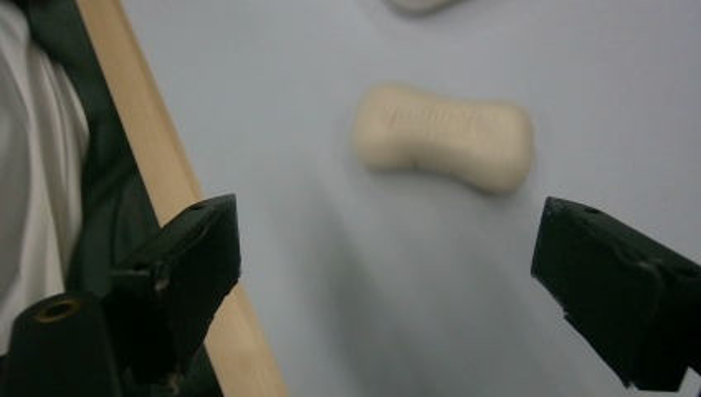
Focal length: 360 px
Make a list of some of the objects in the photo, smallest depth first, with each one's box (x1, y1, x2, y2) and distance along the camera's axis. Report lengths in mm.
beige soap bar: [354, 83, 534, 194]; 173 mm
dark green cloth: [15, 0, 222, 397]; 253 mm
white cloth: [0, 0, 89, 354]; 259 mm

